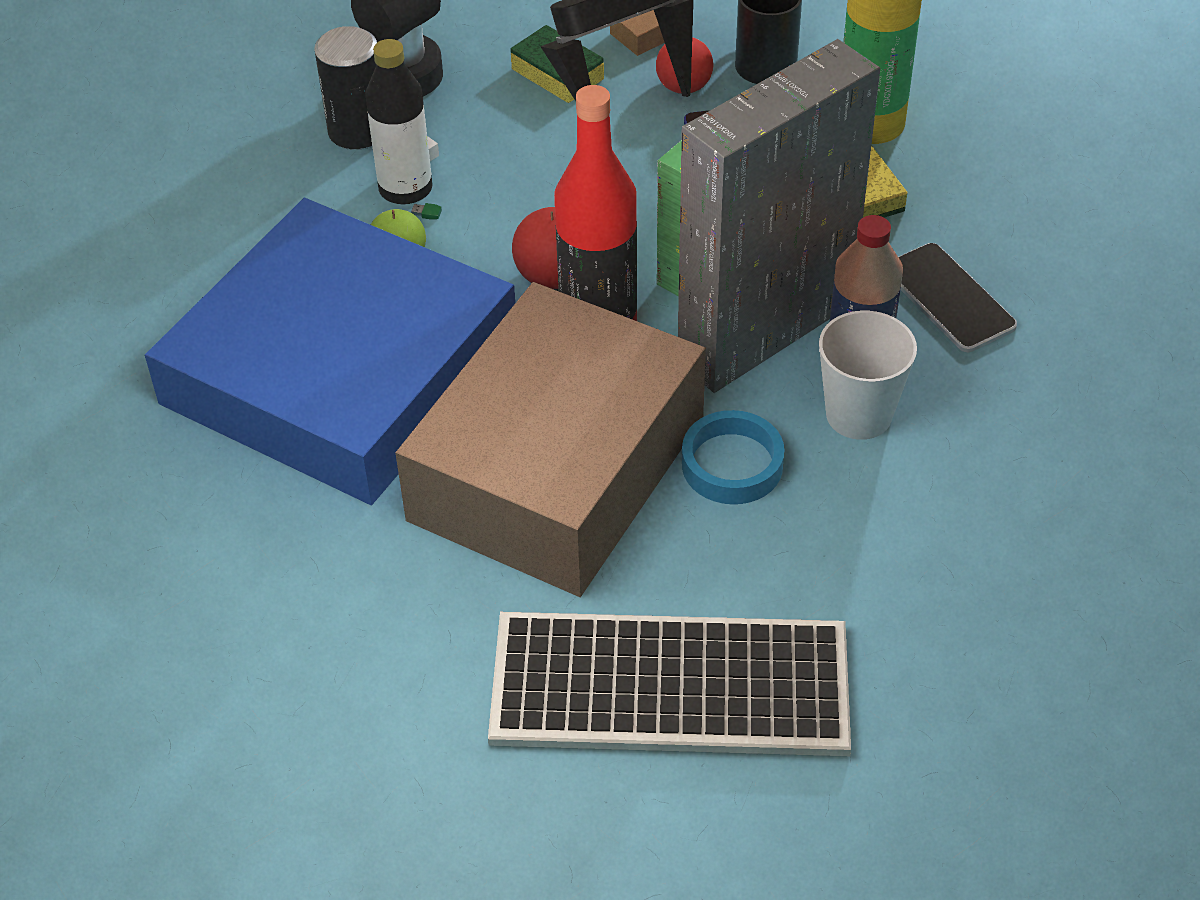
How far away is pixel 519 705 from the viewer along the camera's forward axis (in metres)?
1.621

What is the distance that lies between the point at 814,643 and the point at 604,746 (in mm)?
205

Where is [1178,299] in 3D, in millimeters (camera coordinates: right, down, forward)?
(581, -151, 1939)

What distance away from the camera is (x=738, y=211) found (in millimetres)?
1703

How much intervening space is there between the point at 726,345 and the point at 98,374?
0.617m

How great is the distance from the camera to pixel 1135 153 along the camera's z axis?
208.2cm

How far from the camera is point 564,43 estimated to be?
185.7cm

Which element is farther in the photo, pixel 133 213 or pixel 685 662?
pixel 133 213

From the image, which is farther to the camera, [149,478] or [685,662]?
[149,478]

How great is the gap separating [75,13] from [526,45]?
548 millimetres

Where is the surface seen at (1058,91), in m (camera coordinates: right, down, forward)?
(0.511, -0.399, 2.152)

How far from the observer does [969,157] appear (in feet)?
6.833

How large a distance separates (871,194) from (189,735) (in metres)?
0.892

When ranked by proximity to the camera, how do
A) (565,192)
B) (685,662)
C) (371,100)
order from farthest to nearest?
(371,100) > (565,192) > (685,662)

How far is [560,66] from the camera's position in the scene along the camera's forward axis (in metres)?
1.864

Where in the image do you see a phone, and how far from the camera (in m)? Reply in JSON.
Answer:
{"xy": [953, 299], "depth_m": 1.933}

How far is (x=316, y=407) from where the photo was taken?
69.65 inches

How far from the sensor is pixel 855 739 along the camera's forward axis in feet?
5.294
